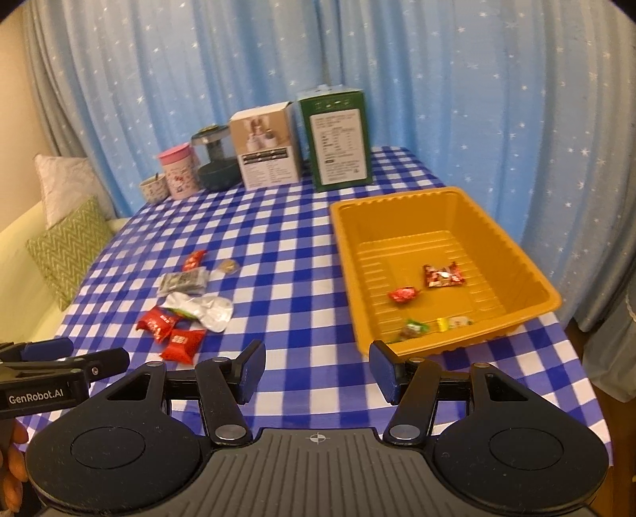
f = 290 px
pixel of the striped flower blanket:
not in the image
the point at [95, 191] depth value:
1.139 meters
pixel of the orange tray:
[346, 255]
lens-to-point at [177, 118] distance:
0.915 meters
